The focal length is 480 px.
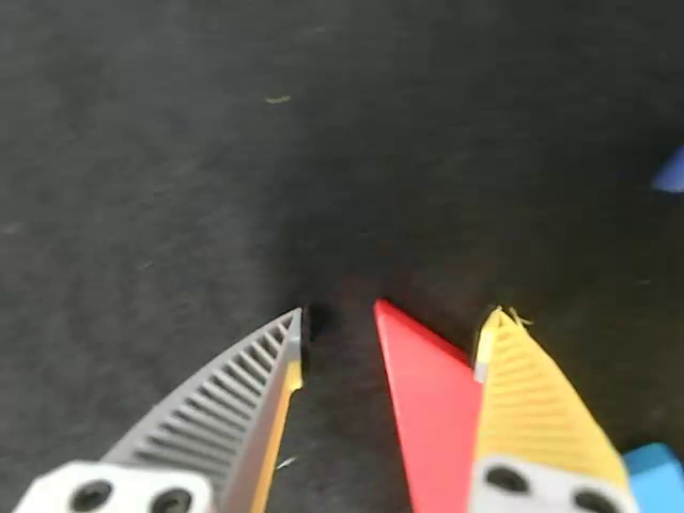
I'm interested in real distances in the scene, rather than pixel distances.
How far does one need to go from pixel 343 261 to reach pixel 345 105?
3.2 cm

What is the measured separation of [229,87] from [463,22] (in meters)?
0.044

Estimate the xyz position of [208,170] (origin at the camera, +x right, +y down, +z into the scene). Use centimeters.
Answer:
(-2.5, -1.6, 9.8)

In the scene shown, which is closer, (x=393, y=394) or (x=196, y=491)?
(x=196, y=491)

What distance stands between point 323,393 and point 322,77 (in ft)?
0.236

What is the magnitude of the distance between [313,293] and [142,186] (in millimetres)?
42

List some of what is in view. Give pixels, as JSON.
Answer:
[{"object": "small pale thread", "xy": [278, 99]}]

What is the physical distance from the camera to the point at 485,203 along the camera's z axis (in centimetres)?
10.0

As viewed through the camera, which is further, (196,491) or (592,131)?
(592,131)

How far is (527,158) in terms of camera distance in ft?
0.317

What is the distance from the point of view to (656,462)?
12.1cm

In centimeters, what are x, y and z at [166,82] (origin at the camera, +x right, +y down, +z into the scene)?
(-3.1, -3.2, 9.2)

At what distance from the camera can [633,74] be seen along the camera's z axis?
0.091 m

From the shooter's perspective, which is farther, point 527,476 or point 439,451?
point 439,451

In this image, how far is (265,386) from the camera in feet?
0.316

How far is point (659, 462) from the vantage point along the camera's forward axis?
121 millimetres

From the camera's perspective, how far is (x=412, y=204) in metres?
0.100

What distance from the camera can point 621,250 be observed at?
0.103 metres
